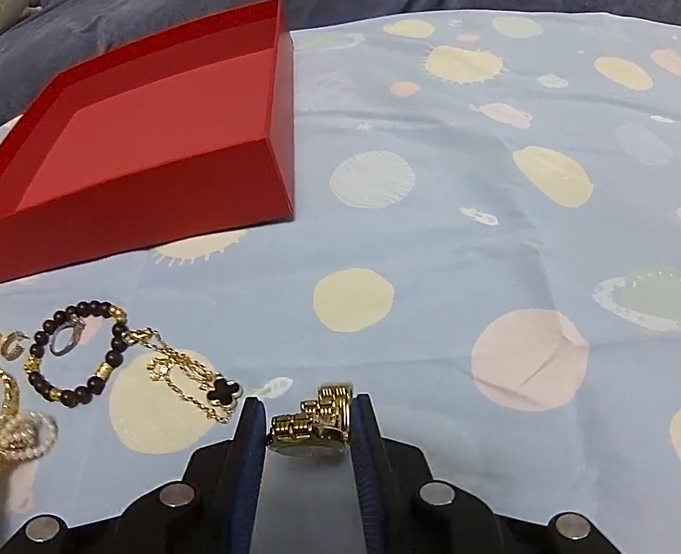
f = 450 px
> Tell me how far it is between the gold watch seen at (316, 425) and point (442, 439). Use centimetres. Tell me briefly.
Close to 5.1 centimetres.
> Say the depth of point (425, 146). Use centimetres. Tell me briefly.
It's 25.2 centimetres away.
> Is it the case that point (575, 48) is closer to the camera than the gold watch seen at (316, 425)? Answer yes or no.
no
